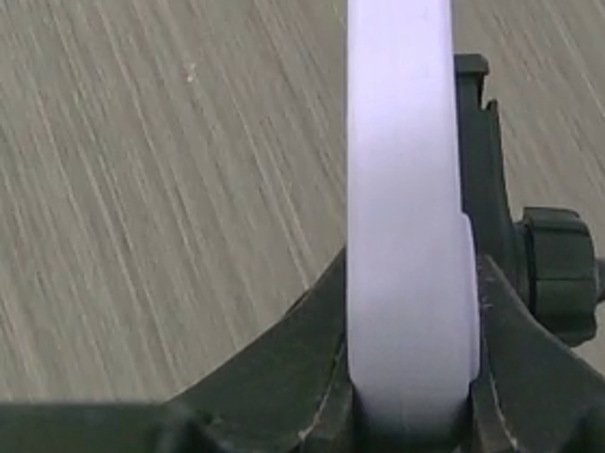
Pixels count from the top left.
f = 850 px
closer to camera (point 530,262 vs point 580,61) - point 530,262
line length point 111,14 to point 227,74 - 5.9cm
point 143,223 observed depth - 36.8cm
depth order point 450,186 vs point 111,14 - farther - point 111,14
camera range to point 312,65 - 39.7cm
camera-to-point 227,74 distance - 39.2cm
